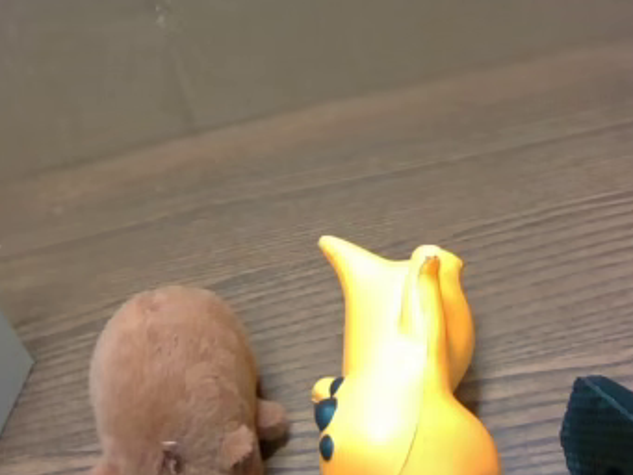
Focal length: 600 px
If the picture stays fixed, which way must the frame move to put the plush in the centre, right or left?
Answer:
left
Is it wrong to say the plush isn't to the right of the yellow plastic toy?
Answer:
no
